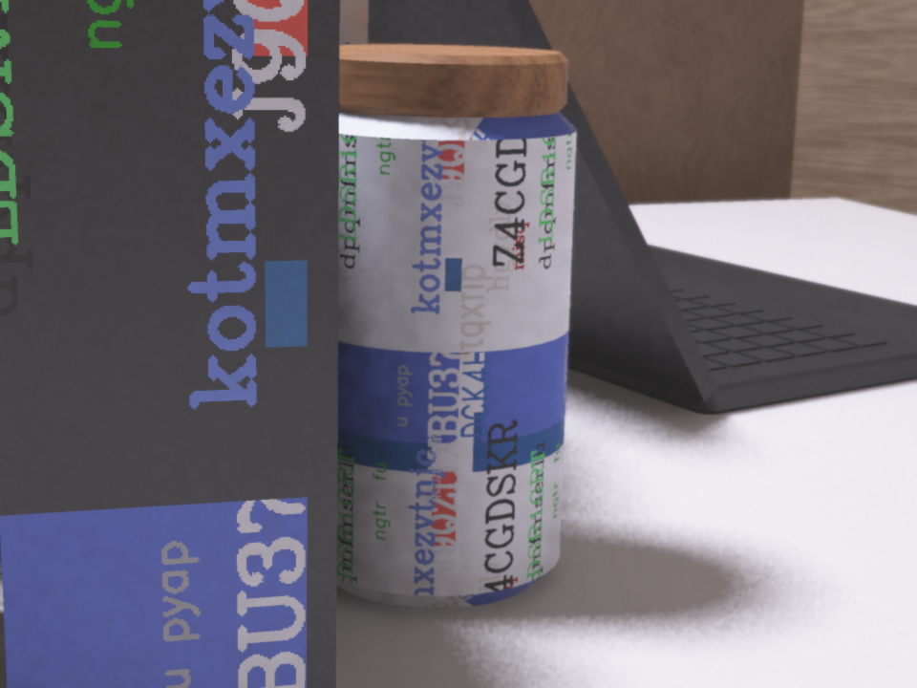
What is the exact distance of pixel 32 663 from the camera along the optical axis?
28.5 cm

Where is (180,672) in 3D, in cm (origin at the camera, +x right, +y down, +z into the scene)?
(-5.2, 6.1, 29.2)

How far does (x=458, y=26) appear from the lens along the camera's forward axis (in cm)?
54.7

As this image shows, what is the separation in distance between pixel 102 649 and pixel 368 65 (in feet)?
0.533

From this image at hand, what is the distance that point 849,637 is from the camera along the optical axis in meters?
0.400

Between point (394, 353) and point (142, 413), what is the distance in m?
0.120

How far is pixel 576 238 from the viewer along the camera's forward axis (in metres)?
0.588

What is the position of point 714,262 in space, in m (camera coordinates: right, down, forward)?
(0.144, -0.046, 0.875)

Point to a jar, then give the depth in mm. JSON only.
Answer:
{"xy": [452, 320], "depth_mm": 389}

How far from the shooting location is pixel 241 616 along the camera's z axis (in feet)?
0.962

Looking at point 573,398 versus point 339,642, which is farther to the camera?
point 573,398

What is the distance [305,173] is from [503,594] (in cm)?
17.3

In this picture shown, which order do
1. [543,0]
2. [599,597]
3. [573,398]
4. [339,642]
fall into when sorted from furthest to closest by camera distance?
[543,0]
[573,398]
[599,597]
[339,642]

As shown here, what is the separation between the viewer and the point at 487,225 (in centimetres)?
38.5

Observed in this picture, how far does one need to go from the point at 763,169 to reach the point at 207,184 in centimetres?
109.4

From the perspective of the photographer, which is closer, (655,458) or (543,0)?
(655,458)

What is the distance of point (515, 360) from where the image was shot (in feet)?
1.304

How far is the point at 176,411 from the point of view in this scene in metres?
0.281
